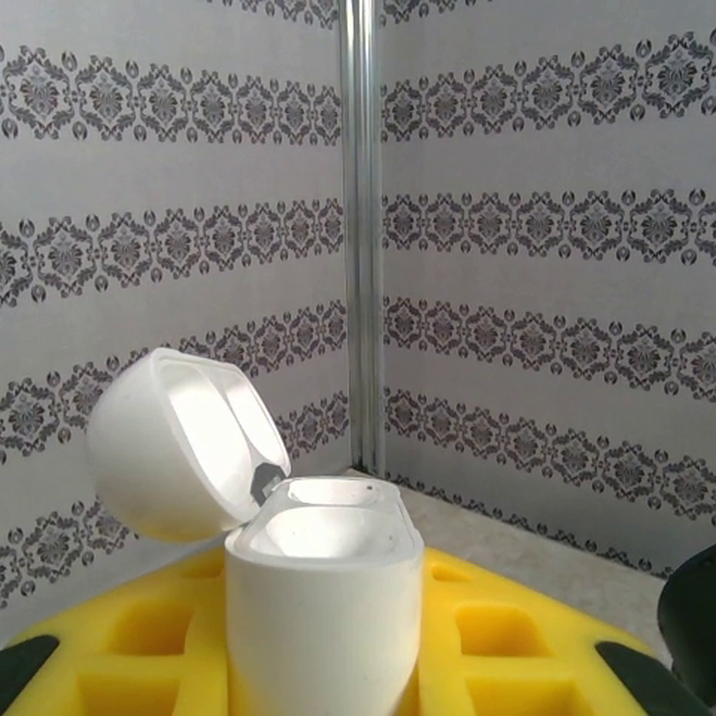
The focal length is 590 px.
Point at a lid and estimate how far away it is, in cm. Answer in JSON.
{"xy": [187, 454], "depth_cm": 8.5}
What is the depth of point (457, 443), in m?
0.790
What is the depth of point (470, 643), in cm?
7.4
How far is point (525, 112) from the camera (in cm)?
62.5
